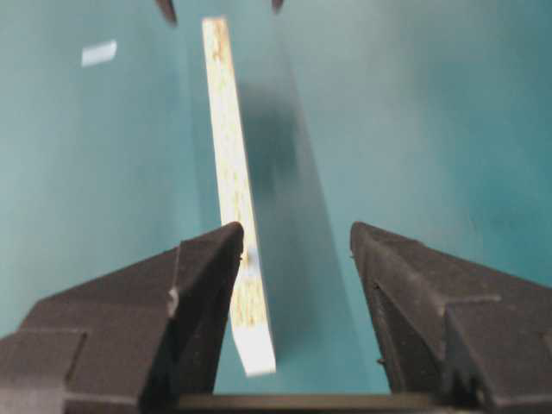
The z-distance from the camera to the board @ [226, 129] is 29.1 centimeters.
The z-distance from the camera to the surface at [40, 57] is 43.0 centimeters.
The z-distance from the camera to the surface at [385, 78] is 38.5 centimeters.
